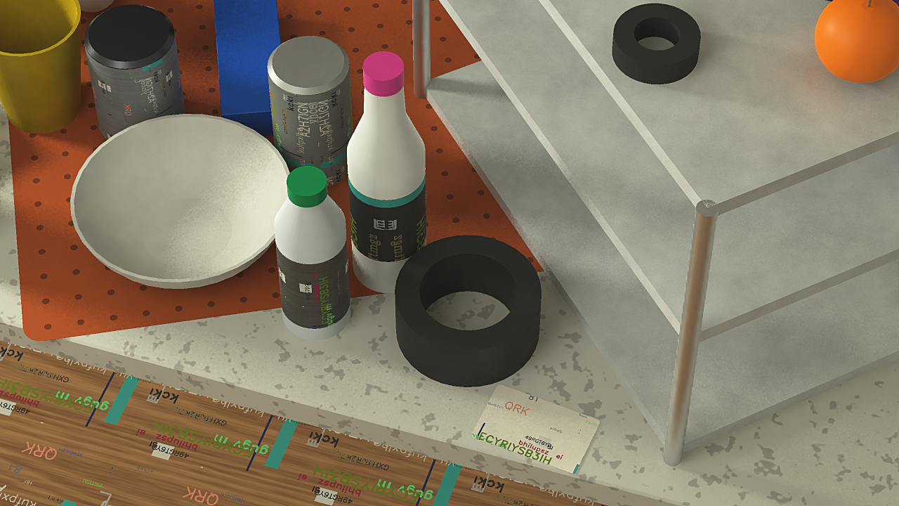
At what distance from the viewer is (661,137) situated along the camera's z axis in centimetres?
149.2

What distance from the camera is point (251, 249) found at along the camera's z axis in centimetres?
179.1

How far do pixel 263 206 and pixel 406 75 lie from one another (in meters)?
0.202

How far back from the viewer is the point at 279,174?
1.807m

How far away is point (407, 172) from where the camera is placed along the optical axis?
5.494ft

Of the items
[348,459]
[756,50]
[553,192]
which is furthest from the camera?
[348,459]

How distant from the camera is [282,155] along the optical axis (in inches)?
71.97

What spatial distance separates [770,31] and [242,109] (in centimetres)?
50.7

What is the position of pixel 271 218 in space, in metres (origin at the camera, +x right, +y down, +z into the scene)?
(-0.145, -0.028, 1.799)

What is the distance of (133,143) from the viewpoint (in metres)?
1.830

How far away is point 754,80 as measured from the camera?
152.6 centimetres

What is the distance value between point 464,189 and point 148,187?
0.263m

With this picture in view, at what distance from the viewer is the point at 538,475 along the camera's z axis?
66.31 inches

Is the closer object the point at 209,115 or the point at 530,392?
the point at 530,392

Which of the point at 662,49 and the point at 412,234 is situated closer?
the point at 662,49

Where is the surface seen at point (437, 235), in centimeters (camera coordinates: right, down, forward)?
(-1.0, -1.5, 181.8)

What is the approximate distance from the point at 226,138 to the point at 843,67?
567 millimetres

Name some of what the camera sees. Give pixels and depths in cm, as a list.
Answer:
- bowl (180,200): 183.6 cm
